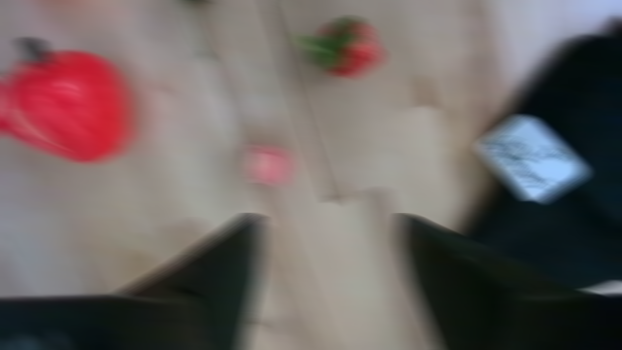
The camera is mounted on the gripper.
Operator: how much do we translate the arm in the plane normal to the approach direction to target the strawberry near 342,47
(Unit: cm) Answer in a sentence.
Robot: Correction is 0.7 cm right and 6.0 cm up.
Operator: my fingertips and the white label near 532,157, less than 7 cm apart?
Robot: No
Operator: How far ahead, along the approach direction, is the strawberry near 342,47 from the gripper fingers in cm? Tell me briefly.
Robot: About 8.7 cm, forward only.
